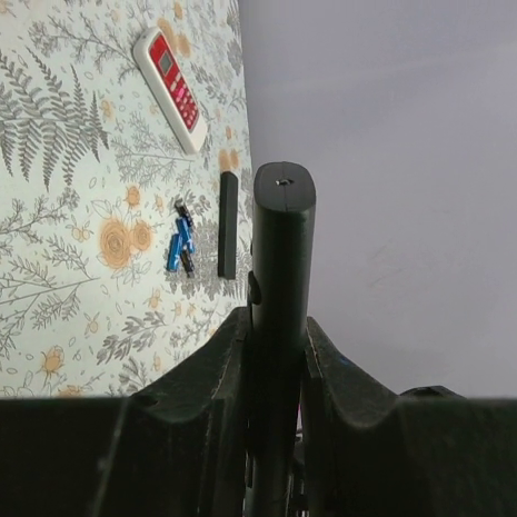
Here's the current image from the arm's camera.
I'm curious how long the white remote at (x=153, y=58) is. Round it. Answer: 0.13 m
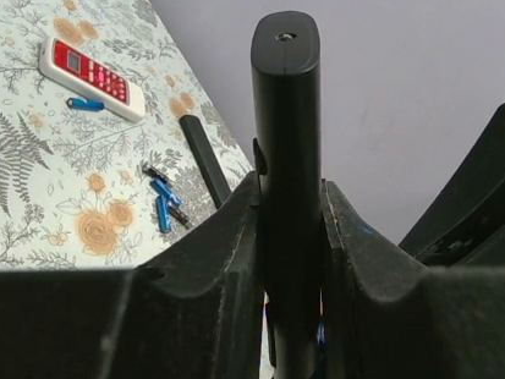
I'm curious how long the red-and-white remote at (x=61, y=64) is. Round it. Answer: 0.13 m
